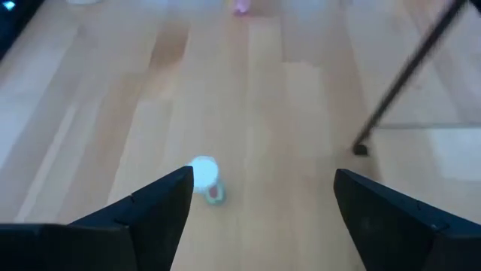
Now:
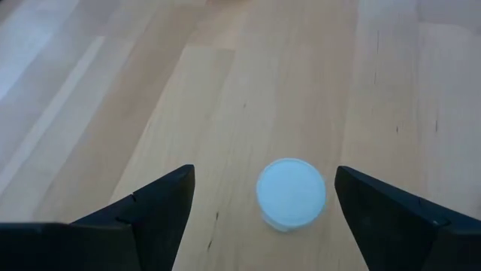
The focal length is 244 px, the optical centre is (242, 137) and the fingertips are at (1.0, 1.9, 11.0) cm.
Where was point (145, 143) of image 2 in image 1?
[122, 171]
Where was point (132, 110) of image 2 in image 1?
[108, 151]
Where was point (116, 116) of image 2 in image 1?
[96, 157]
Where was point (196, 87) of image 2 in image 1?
[151, 129]
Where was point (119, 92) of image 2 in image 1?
[96, 141]
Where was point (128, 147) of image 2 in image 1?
[110, 176]
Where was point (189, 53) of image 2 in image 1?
[143, 107]
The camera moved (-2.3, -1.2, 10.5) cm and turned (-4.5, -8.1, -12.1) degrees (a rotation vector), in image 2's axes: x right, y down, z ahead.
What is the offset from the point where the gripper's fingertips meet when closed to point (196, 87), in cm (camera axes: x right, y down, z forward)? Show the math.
Match in image 1: (151, 129)
Lens distortion: small
Without the rotation = (151, 129) rotated by (4.5, 8.1, 12.1) degrees = (193, 96)
Shift in y = 96 − 87 = 9 px, too small to triangulate
Estimated depth ≈ 19.5 cm
Right of the camera = (x − centre x) × depth / focal length = (196 − 242) × 19.5 / 244 = -3.7 cm
Down from the camera = (y − centre y) × depth / focal length = (87 − 137) × 19.5 / 244 = -4.0 cm
From the fingertips = (right, down, depth) − fingertips = (-3.7, -4.0, 19.5) − (1.0, 1.9, 11.0) = (-4.7, -5.9, 8.5) cm
Is that point where the fingertips would close? no
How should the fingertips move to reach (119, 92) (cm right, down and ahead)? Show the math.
Match in image 1: (96, 141)
Lens distortion: small
Without the rotation = (96, 141) rotated by (4.5, 8.1, 12.1) degrees = (143, 97)
Shift in x = 143 − 119 = 24 px
Pixels from centre = 143 − 242 = -99 px
Depth = (focal length × move right − pixels from centre × move ahead) / shift = (244 × (-2.3) − (-99) × 10.5) / 24 = (-561.2 − (-1039.5)) / 24 = 478.3 / 24 = 19.9 cm
Right of the camera = (x − centre x) × depth / focal length = (119 − 242) × 19.9 / 244 = -10.0 cm
Down from the camera = (y − centre y) × depth / focal length = (92 − 137) × 19.9 / 244 = -3.7 cm
From the fingertips = (right, down, depth) − fingertips = (-10.0, -3.7, 19.9) − (1.0, 1.9, 11.0) = (-11.0, -5.6, 8.9) cm
Is that point where the fingertips would close? no
